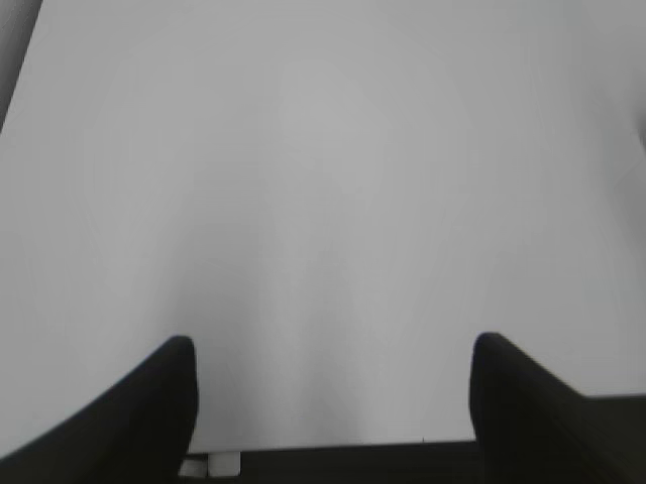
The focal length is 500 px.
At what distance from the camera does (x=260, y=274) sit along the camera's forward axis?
37.4cm

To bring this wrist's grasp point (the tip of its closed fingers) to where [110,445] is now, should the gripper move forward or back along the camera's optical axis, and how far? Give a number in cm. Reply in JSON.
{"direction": "back", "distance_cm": 4.3}

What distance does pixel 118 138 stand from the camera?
1.430ft

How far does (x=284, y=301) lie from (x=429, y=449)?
0.448 ft

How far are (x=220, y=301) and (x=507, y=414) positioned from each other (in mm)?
287

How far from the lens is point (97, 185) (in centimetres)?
41.2

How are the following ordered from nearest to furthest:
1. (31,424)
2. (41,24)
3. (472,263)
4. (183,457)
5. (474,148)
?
(183,457) → (31,424) → (472,263) → (474,148) → (41,24)

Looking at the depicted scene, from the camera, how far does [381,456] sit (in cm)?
31.2

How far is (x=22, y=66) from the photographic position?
47.6 centimetres

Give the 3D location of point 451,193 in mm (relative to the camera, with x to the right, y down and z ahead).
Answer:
(107, -27, 412)

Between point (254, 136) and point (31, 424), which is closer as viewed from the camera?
point (31, 424)

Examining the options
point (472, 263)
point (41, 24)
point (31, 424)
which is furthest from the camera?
point (41, 24)

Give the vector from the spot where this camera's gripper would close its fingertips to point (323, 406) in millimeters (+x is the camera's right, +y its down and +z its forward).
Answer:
(-2, 84, 207)

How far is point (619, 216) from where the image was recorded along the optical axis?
0.402m

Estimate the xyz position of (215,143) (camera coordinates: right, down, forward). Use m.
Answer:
(-0.094, -0.072, 0.435)

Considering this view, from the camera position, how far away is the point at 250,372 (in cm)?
33.8

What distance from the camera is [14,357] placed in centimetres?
34.1

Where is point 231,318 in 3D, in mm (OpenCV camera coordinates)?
(-66, 67, 357)

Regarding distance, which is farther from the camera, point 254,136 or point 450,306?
point 254,136

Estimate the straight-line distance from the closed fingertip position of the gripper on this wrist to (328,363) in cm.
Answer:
23.0

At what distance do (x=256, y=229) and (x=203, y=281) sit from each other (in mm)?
58

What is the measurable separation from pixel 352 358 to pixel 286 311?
5.8cm

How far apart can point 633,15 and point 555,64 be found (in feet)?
0.396

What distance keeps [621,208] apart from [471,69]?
18.5cm

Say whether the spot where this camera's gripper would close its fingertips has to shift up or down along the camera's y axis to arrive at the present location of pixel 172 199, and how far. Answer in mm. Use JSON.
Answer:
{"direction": "up", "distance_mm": 57}

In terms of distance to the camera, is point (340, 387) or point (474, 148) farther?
point (474, 148)

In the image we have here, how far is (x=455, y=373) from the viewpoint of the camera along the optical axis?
0.339 meters
